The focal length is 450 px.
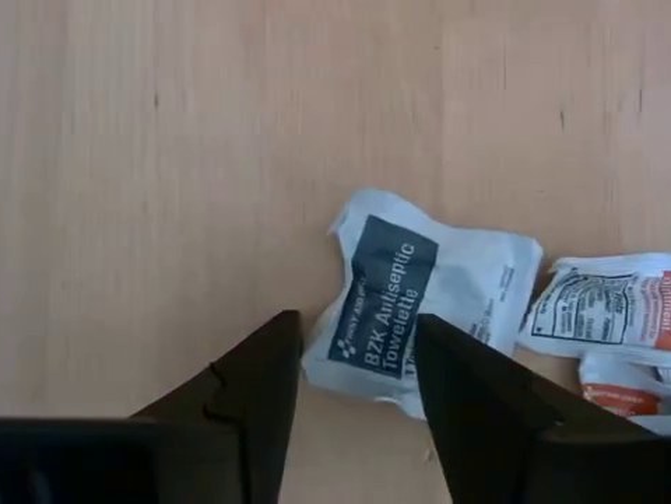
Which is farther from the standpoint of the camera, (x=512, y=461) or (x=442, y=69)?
(x=442, y=69)

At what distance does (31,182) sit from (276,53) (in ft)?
0.21

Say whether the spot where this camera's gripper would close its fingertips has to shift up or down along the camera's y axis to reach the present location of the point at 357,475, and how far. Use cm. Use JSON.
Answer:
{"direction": "down", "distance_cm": 3.2}

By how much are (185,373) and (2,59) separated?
3.24 inches

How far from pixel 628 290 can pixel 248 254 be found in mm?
95

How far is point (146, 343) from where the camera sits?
0.326 feet

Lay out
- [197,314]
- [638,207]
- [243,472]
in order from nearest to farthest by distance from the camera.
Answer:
[243,472] < [197,314] < [638,207]

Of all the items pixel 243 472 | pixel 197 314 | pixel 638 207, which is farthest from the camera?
pixel 638 207

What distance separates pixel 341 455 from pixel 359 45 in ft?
0.33

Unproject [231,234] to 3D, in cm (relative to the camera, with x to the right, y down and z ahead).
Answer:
(-2.5, -0.4, 10.5)

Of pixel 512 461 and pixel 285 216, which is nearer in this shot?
pixel 512 461

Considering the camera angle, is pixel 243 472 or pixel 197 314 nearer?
pixel 243 472

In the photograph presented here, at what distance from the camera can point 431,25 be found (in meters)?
0.12

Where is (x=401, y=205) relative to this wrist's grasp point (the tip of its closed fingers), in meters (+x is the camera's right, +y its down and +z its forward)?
(0.012, -0.032, 0.002)

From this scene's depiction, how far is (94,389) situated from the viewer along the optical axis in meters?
0.10

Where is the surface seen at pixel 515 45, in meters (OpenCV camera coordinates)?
(0.047, -0.055, 0.123)

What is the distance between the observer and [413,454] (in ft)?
0.36

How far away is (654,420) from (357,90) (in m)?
0.11

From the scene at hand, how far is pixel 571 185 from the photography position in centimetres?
12.3

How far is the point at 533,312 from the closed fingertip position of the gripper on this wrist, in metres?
0.04

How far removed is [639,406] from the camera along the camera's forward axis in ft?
0.38

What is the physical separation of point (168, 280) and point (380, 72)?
73 mm

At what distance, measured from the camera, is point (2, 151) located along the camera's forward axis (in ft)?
0.32

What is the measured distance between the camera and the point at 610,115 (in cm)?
12.7

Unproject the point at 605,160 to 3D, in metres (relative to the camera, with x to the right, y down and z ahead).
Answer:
(0.073, -0.025, 0.126)

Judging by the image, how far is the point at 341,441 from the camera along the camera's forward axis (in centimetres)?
10.6

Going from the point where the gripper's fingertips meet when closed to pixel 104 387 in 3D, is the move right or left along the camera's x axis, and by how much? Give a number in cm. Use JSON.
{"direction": "left", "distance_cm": 5.5}
